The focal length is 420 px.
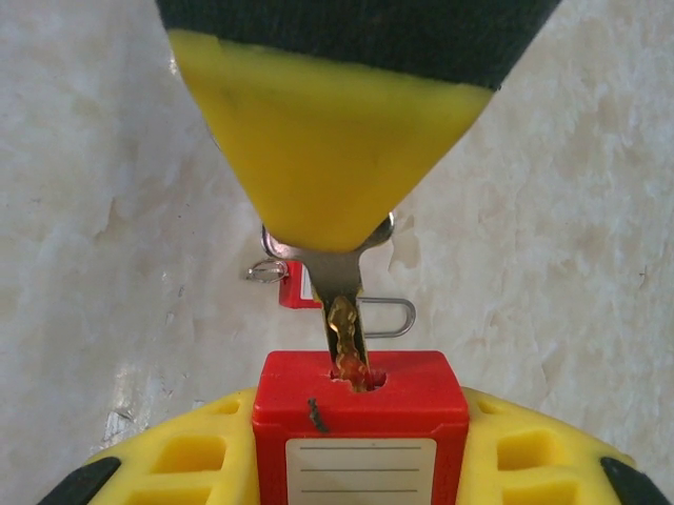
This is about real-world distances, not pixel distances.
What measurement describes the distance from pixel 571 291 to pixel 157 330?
35.7 cm

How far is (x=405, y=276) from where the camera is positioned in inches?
12.11

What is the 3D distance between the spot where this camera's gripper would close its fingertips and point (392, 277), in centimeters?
21.4

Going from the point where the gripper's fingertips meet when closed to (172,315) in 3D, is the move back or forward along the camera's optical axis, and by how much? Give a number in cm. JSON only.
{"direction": "forward", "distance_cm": 14.5}

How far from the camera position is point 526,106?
0.361 m

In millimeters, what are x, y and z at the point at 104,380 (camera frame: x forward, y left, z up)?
(224, 127, -67)

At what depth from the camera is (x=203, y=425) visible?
7.2cm

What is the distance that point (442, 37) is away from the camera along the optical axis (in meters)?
0.041

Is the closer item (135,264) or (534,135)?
(135,264)

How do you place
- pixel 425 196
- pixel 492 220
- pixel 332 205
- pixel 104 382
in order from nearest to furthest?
pixel 332 205 < pixel 104 382 < pixel 425 196 < pixel 492 220

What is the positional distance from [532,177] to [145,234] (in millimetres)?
315

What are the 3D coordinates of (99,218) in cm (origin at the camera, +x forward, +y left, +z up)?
(22.2, 12.9, 2.1)

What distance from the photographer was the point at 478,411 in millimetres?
77

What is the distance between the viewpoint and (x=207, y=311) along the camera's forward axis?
0.811 ft

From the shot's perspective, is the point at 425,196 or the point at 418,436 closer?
the point at 418,436

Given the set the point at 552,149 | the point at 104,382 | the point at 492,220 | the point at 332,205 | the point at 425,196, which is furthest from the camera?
the point at 552,149

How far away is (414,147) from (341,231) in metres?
0.023

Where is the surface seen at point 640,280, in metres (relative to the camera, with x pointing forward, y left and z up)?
(0.435, -0.322, -0.025)

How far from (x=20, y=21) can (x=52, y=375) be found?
181mm

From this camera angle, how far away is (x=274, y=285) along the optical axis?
26.5 centimetres

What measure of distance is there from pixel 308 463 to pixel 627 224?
0.477 metres

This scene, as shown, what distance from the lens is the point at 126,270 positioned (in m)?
0.228

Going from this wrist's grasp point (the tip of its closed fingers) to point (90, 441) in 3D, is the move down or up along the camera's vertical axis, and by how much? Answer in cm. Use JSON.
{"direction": "down", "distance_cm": 6.4}

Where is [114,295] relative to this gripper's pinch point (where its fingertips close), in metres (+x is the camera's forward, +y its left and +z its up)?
(0.132, 0.123, 0.014)

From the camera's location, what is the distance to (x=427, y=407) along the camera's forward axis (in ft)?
0.236

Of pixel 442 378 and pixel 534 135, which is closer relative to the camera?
pixel 442 378

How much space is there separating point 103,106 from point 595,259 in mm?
429
